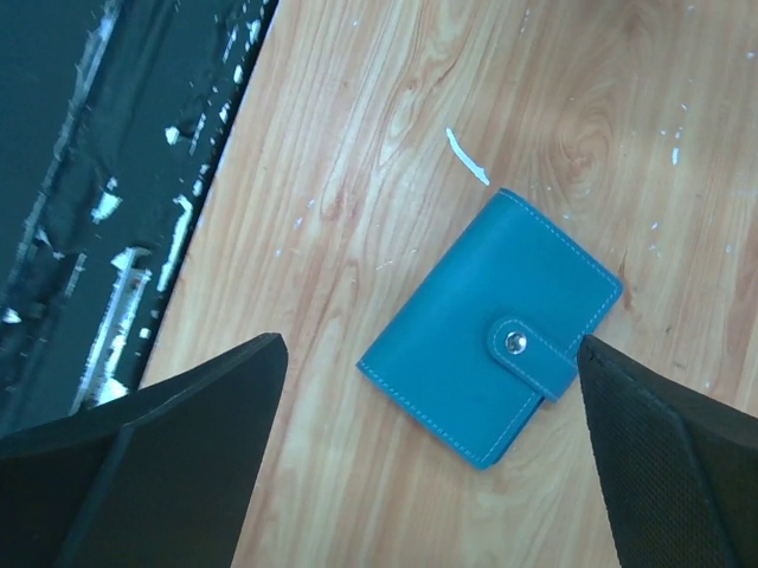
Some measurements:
The fingertips would draw even with the wallet after a forward move of 3.5 centimetres.
From the fingertips, the distance to the small white scrap @ (455, 147) comes to 13.1 centimetres.
The arm's lateral step to align the jaws with the wallet is 1.6 centimetres right.
